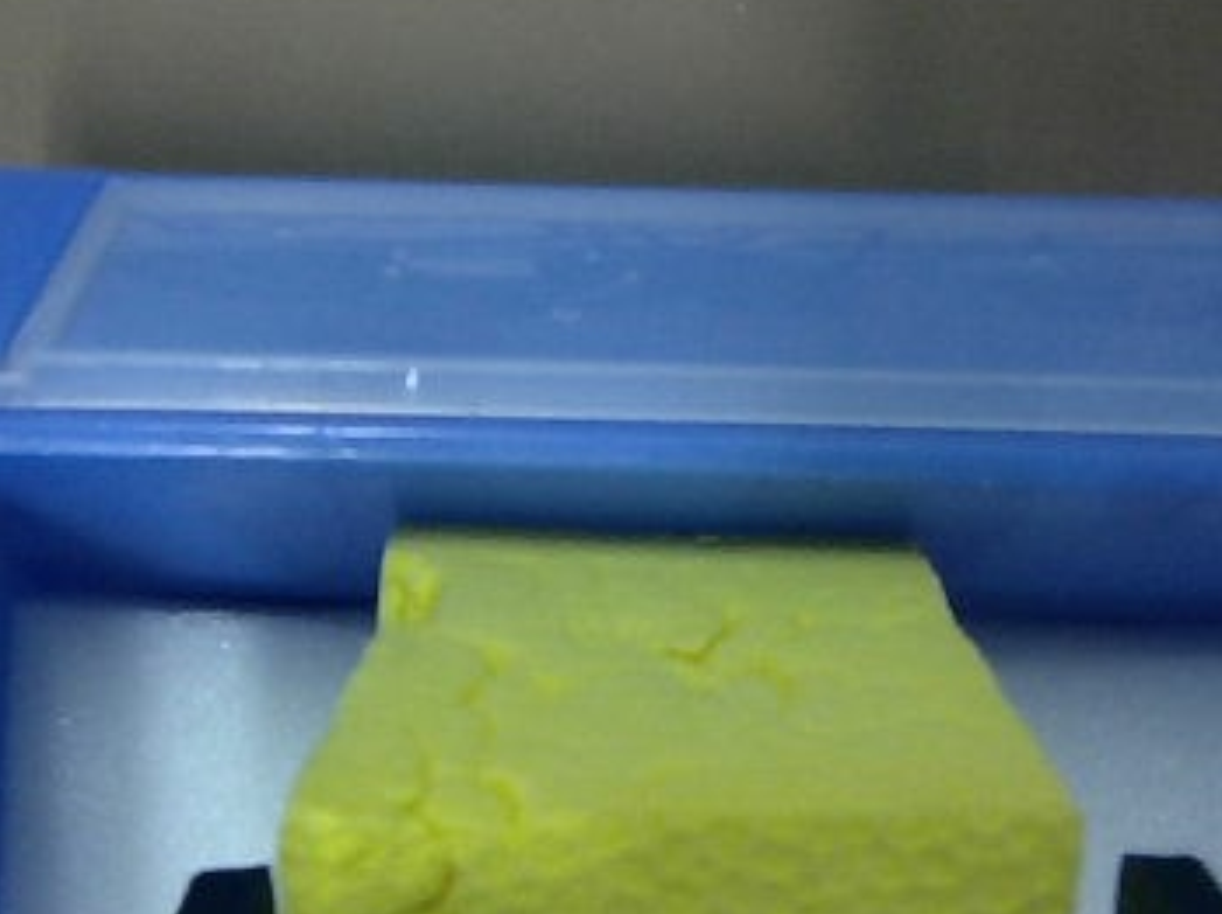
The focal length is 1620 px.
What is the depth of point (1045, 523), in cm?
16.9
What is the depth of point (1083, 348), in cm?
16.3
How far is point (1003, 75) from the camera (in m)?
0.23
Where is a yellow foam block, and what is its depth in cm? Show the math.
Pixel: (681, 863)
Edges: (281, 854), (1080, 854)
Span in the image = 1080 - 281 = 799 px
True span: about 6.0 cm
Distance = focal length * true span / span in the image = 1620 * 6.0 / 799 = 12.2 cm
